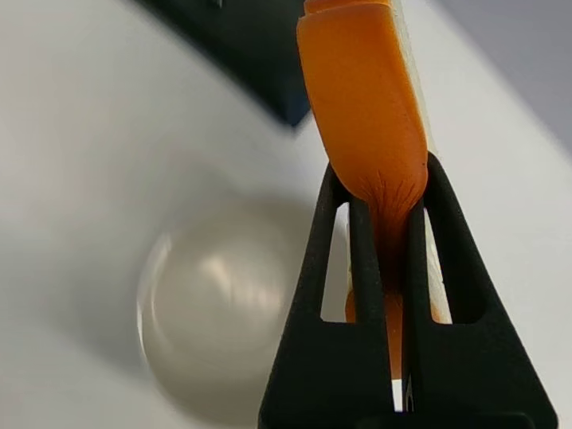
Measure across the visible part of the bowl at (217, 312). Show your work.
Physical size ~ 11.5 cm
Edges: (182, 410), (241, 199)
Apparent size = sqrt((241 - 182)**2 + (410 - 199)**2) = 219 px
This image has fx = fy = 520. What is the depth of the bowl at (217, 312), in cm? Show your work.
Depth = focal length * physical size / apparent size = 520 * 11.5 / 219 = 27.3 cm
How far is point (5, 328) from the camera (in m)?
0.25
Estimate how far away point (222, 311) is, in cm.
28.6
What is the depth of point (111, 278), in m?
0.27
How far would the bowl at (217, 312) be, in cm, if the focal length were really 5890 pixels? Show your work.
Depth = focal length * physical size / apparent size = 5890 * 11.5 / 219 = 309.3 cm
